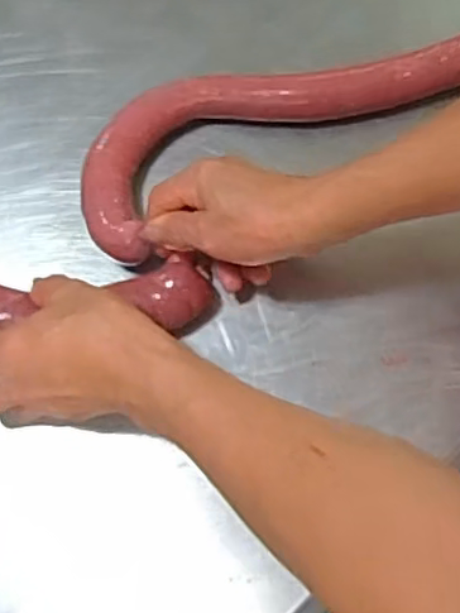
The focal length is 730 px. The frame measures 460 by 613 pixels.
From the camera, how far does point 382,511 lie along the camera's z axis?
1.083 ft

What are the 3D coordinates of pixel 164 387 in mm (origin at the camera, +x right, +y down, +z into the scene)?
(-34, 40, 398)

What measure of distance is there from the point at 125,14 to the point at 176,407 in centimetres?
37.5

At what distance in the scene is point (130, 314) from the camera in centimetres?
43.3

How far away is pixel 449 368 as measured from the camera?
0.51 metres

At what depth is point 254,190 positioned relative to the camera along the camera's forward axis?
17.63 inches

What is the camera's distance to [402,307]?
0.53 meters

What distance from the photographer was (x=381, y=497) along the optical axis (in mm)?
333

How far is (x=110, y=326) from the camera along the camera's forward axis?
42.8 centimetres

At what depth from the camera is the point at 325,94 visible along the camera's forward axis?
0.55 m

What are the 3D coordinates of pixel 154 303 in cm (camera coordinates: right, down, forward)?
(-5.0, -0.4, 50.5)

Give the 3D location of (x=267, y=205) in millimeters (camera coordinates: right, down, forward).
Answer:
(23, -62, 441)

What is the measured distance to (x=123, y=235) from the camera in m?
0.51

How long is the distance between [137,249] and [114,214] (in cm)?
3.0
